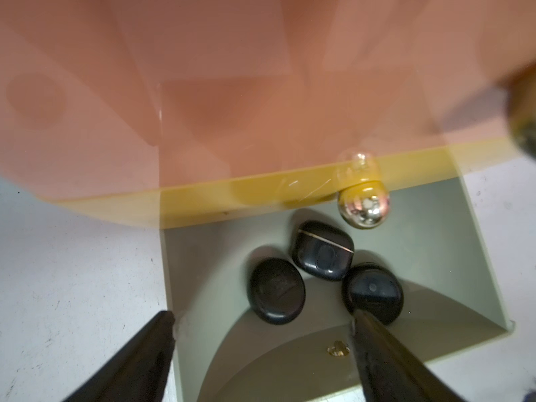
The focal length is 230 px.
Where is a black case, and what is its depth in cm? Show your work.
Location: (324, 247)
Endpoints: (295, 241), (351, 260)
Size in pixels = √((351 − 295)² + (260 − 241)²) = 59 px
Actual size ≈ 5.2 cm
Distance = focal length × actual size / size in pixels = 230 × 5.2 / 59 = 20.3 cm
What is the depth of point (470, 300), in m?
0.171
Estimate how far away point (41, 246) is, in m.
0.210
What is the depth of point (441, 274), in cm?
19.0
